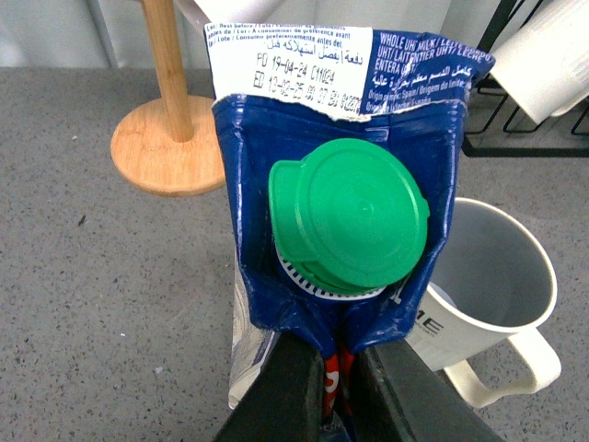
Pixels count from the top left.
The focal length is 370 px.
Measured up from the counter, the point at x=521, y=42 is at 11.2 centimeters.
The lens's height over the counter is 24.9 centimeters.
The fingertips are 15.8 centimeters off the counter.
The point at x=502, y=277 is 7.0 centimeters above the counter.
